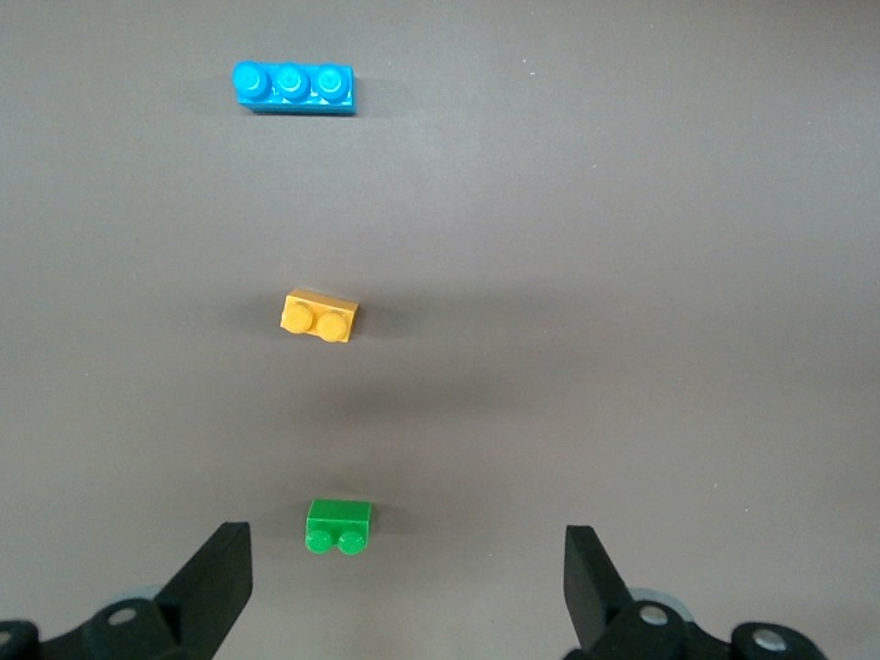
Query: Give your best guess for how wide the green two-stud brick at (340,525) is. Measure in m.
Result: Looks like 0.064 m.
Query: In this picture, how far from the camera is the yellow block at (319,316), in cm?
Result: It's 48.2 cm away.
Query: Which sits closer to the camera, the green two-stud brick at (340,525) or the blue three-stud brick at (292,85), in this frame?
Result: Closer: the blue three-stud brick
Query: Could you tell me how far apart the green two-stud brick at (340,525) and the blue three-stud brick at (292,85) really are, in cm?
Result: Looks like 40.9 cm.
